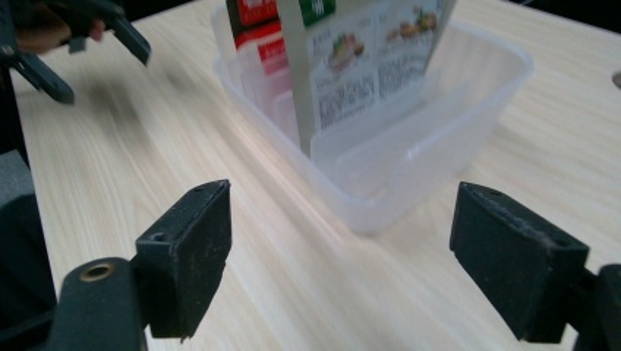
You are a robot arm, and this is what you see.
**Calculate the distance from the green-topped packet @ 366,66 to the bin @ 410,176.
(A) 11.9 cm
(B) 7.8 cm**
(B)

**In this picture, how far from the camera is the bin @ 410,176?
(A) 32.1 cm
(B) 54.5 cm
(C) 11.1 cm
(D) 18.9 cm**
(D)

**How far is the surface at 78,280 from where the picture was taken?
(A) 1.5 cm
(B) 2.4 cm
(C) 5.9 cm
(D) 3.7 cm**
(C)

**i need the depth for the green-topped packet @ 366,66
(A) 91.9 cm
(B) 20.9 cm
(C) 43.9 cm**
(B)

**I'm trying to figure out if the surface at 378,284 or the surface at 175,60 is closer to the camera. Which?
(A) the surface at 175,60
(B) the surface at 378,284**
(B)

